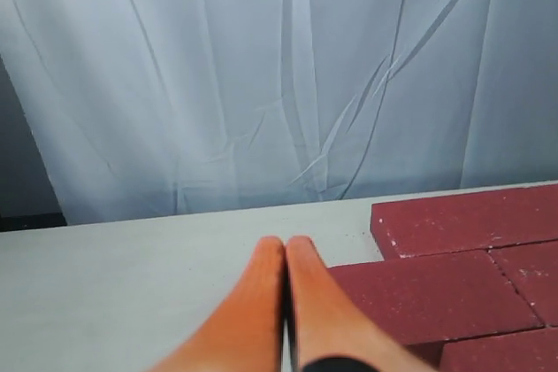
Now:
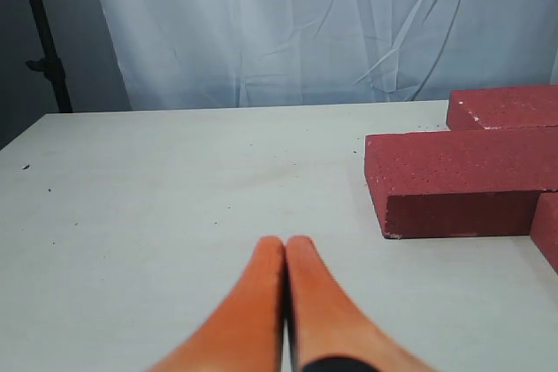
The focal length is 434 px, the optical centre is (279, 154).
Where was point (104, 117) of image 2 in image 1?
[37, 235]
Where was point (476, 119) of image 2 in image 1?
[393, 243]
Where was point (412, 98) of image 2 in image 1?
[342, 196]
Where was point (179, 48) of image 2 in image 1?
[115, 161]
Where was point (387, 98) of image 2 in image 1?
[320, 197]
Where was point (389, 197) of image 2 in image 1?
hidden
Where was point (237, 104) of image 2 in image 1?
[175, 207]
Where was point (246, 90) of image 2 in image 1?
[183, 195]
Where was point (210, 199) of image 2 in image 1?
[147, 349]
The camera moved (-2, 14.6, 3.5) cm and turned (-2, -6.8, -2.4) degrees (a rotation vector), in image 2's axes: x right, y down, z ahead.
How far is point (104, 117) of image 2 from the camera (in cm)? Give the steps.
In image 1: (37, 235)
Lens distortion: small
With the camera's turn undone = (37, 235) rotated by (2, 6.8, 2.4) degrees = (99, 207)
Shift in y = 207 - 117 = 90 px
Pixels from centre = 207 - 154 = 53 px
Depth = (focal length · move down - pixels from centre · move ahead) / shift = (434 · 14.6 - 53 · 3.5) / 90 = (6336.4 - 185.5) / 90 = 6150.9 / 90 = 68.3 cm
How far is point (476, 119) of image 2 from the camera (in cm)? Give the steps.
In image 1: (393, 243)
Lens distortion: small
With the camera's turn undone = (393, 243) rotated by (2, 6.8, 2.4) degrees = (445, 236)
Shift in y = 236 - 119 = 117 px
Pixels from centre = 236 - 154 = 82 px
Depth = (focal length · move down - pixels from centre · move ahead) / shift = (434 · 14.6 - 82 · 3.5) / 117 = (6336.4 - 287) / 117 = 6049.4 / 117 = 51.7 cm
